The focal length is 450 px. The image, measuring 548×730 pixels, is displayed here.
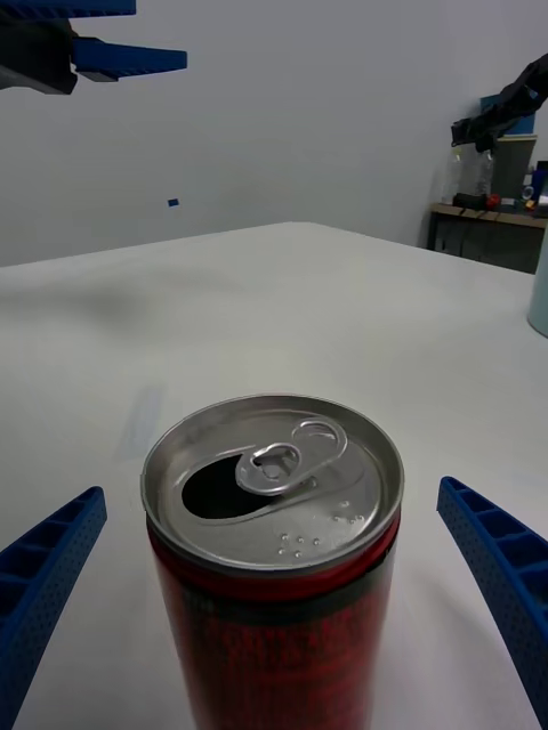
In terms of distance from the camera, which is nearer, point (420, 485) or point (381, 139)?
point (420, 485)

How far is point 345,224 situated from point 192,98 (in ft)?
2.208

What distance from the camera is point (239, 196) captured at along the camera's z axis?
1372 millimetres

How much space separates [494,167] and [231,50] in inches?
42.88

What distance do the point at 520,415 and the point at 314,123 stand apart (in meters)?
1.385

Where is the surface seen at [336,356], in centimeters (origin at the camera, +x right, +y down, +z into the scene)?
(5.4, -1.0, 36.4)

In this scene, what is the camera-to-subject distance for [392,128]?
156.4 centimetres

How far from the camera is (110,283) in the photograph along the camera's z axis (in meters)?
0.572

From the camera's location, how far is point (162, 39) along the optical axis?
110.7cm

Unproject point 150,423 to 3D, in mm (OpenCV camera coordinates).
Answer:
(-76, 35, 288)

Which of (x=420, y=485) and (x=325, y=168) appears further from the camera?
(x=325, y=168)

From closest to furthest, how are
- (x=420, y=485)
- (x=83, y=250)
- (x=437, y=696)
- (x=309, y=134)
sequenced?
(x=437, y=696), (x=420, y=485), (x=83, y=250), (x=309, y=134)

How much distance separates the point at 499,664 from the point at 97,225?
127.2 centimetres

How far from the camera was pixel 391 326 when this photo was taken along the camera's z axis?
0.414 meters

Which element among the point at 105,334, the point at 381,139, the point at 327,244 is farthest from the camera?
the point at 381,139

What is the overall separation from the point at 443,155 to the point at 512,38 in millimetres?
489

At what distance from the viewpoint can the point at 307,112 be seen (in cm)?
138.1

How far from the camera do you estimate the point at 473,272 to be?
0.560 m

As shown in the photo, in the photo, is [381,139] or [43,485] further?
[381,139]

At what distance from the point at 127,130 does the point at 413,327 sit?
3.474 ft

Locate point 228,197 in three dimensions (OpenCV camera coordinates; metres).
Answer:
(-0.123, -0.518, 1.356)

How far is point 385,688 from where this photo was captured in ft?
0.475

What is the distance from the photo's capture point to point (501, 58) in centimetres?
169.9
